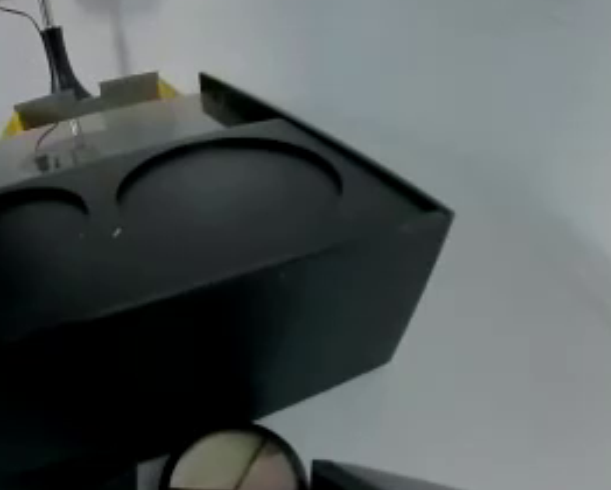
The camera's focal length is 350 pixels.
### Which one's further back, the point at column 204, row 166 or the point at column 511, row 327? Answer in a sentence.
The point at column 511, row 327 is the farther one.

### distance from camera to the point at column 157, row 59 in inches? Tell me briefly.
Roughly 19.9 in from the viewpoint.

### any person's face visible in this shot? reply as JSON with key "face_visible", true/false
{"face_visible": false}

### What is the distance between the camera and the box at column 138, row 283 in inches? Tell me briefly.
Roughly 3.2 in.

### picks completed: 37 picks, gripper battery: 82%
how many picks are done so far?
37 picks are done so far.

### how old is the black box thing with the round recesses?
Can't tell its age from a photo.

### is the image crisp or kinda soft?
It's fairly soft, with blurry edges and little fine detail.

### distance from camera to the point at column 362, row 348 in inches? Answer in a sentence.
The point at column 362, row 348 sits about 5.4 in away.

